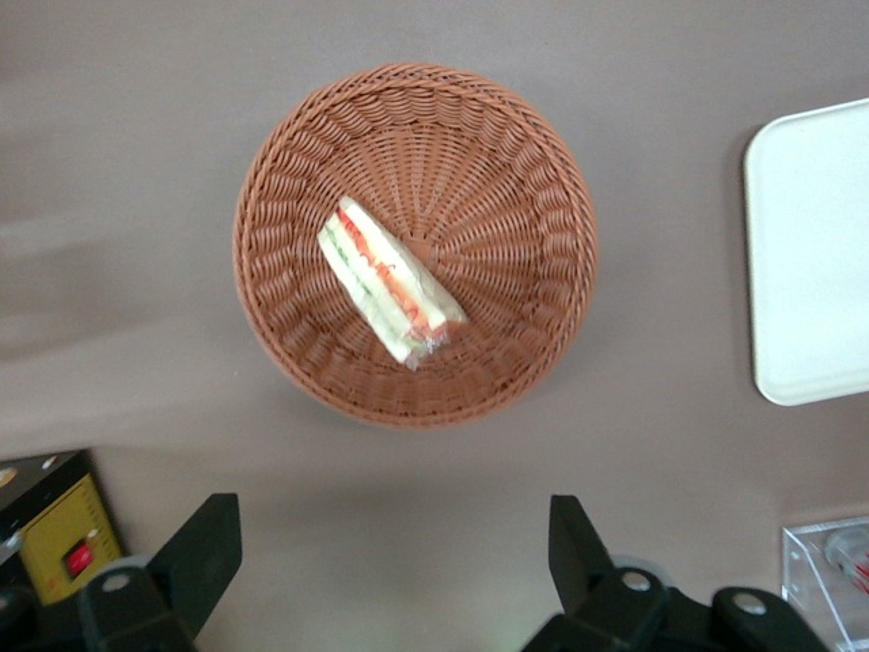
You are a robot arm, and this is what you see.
Q: Camera distance of the sandwich? Roughly is fine.
A: ~385 millimeters
Q: Camera distance of the basket? Roughly is fine.
A: ~449 millimeters
Q: Give your best guess for how wide the basket is. Roughly is fine.
A: ~288 millimeters
Q: Give me the direct distance from the basket near (543, 218) to the sandwich near (390, 283). Roughly is fine.
A: ~153 millimeters
